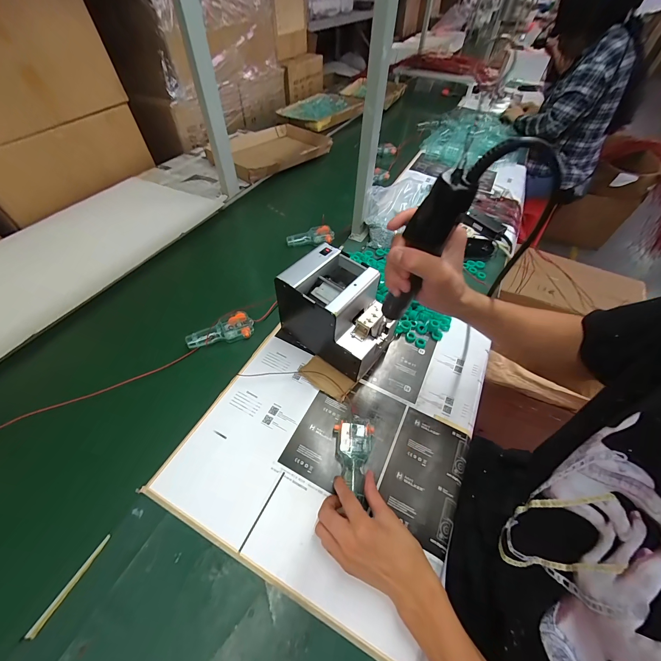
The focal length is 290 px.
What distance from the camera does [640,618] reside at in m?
0.21

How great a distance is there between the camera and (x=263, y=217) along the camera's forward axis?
99.9 cm

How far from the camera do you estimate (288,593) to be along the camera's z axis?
0.35 meters

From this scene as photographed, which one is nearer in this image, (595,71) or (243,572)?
(243,572)

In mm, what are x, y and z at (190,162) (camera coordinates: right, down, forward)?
(-511, -614, 1056)

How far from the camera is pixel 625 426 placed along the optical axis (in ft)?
0.88

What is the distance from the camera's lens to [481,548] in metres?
0.42

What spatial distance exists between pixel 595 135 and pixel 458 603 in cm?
182.3

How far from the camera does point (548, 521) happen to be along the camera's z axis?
12.46 inches

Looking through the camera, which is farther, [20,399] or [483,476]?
[20,399]

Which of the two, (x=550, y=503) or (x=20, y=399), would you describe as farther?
(x=20, y=399)

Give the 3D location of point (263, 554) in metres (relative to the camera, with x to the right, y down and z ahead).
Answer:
(-0.086, 0.285, 0.369)

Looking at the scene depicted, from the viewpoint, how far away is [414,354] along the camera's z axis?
569mm

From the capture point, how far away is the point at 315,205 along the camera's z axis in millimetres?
1060

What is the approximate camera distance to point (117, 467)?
72.0 centimetres

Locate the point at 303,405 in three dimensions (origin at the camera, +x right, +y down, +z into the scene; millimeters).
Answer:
(-46, 127, 490)

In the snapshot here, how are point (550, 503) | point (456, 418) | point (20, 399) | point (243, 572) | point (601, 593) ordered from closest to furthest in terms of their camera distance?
point (601, 593) < point (550, 503) < point (243, 572) < point (456, 418) < point (20, 399)

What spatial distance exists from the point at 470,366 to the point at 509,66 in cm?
234.9

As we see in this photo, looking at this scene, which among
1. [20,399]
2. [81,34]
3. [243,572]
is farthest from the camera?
[81,34]

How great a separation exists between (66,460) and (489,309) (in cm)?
93.3

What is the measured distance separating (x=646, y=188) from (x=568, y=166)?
33.17 inches

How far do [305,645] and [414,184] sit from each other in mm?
898

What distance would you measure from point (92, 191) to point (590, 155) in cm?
208.5
